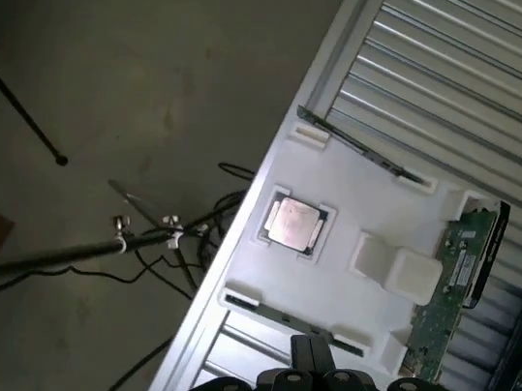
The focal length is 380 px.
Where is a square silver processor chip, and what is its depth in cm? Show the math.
Position in the image: (293, 225)
Edge pixels: (268, 214), (319, 234)
Size in the image = sqrt((319 - 268)^2 + (234 - 214)^2) = 55 px
Actual size ≈ 5.1 cm
Depth = focal length * actual size / size in the image = 380 * 5.1 / 55 = 35.2 cm
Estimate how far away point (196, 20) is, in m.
1.282
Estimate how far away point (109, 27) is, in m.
1.284
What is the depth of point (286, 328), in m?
0.346
